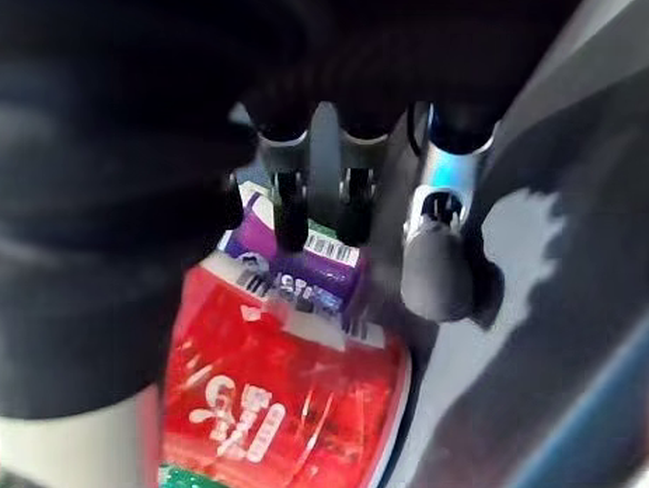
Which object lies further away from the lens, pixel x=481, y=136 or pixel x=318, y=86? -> pixel x=481, y=136
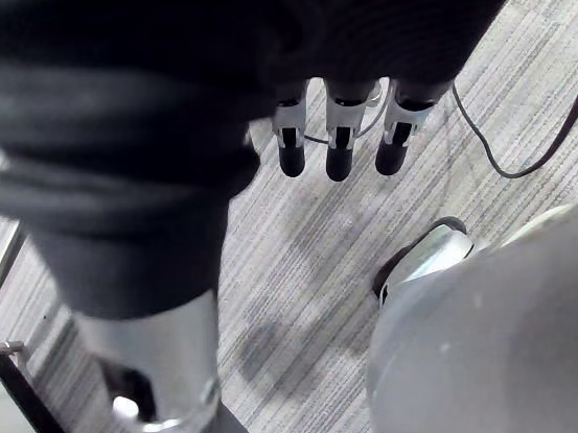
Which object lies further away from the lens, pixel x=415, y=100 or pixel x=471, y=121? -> pixel x=471, y=121
